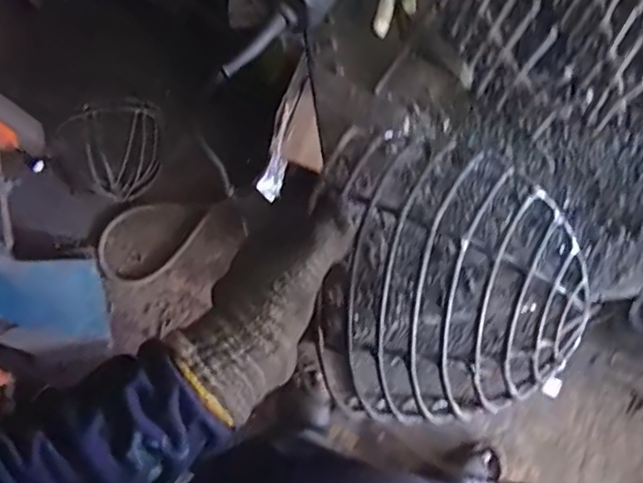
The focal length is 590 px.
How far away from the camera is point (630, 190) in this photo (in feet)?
1.432

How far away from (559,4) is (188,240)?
3.438 ft

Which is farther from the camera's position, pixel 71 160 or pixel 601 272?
pixel 71 160

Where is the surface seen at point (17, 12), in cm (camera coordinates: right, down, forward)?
(-72.4, -54.4, 141.6)

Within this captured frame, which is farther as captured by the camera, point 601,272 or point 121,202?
point 121,202

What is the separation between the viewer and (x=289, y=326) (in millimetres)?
363

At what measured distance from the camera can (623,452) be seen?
1.261m

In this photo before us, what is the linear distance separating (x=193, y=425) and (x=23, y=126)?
108.0 centimetres

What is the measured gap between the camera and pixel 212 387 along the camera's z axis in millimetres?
346

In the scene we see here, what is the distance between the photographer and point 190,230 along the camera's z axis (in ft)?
4.484

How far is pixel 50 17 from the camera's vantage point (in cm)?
143.5

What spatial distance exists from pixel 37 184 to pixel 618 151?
1.219 m

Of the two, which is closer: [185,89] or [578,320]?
[578,320]

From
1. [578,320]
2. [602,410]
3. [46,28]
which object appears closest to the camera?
[578,320]

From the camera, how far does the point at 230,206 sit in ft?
4.538

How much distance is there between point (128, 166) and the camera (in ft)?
4.409

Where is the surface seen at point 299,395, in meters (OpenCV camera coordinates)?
(-0.048, 0.330, 1.277)

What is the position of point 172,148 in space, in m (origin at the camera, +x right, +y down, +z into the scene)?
(-0.344, -0.214, 1.374)

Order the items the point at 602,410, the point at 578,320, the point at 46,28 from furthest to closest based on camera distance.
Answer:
the point at 46,28 → the point at 602,410 → the point at 578,320

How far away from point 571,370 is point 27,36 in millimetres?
1495

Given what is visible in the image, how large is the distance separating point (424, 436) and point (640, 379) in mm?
482

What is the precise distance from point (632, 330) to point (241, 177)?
925 mm

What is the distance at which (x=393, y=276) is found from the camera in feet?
1.385
